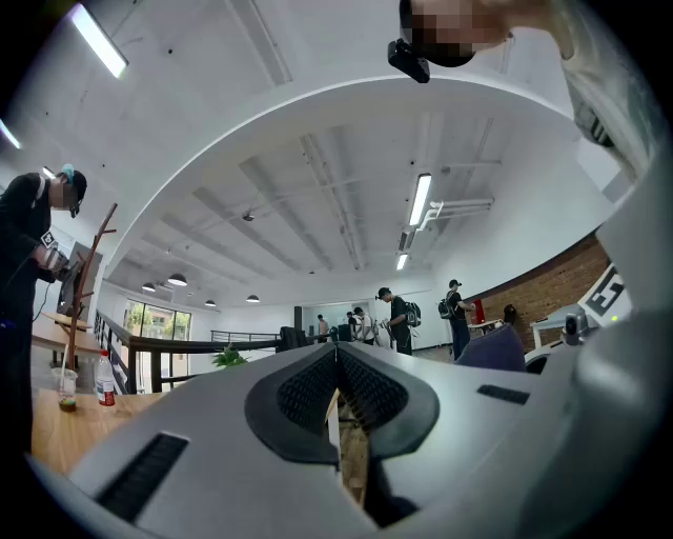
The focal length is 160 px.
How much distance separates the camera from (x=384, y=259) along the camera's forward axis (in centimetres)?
557.1

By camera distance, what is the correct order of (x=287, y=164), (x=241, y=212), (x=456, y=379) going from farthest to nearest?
(x=241, y=212), (x=287, y=164), (x=456, y=379)

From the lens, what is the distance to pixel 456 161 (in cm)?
193.9

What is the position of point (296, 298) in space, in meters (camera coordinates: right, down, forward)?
(-1.472, 1.237, 5.910)

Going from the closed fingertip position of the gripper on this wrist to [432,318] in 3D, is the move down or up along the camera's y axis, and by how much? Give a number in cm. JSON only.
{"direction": "down", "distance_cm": 175.2}

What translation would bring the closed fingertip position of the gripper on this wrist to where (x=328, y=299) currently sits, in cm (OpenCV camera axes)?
(-22.7, 118.6, 569.5)

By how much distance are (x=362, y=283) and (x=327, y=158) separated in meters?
4.546

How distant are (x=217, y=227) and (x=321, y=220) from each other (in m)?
2.720

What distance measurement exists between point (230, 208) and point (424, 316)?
6480mm

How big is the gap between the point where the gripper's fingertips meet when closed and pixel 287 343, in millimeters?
1762

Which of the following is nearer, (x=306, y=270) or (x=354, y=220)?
(x=354, y=220)

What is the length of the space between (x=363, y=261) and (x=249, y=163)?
441.1 centimetres

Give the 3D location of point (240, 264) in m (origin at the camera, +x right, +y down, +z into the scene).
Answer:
(-3.304, -0.048, 5.103)

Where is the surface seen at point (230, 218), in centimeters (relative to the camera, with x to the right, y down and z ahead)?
(-237.6, -109.5, 319.0)

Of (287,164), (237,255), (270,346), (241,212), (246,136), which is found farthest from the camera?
(237,255)

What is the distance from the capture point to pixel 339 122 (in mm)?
721

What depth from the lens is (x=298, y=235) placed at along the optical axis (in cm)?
392.7

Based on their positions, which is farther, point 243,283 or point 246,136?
point 243,283

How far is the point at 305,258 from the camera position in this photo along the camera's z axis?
553.4cm

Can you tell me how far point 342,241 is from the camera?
4.540 metres

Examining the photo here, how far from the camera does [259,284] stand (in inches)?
245.35

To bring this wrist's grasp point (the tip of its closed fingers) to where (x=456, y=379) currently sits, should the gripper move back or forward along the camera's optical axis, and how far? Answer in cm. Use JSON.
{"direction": "back", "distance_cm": 6.6}

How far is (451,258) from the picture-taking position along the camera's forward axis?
167.25 inches

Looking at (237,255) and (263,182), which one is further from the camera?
(237,255)

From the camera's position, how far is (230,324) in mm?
5450

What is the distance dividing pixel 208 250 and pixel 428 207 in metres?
5.829

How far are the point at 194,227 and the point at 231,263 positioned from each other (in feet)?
6.725
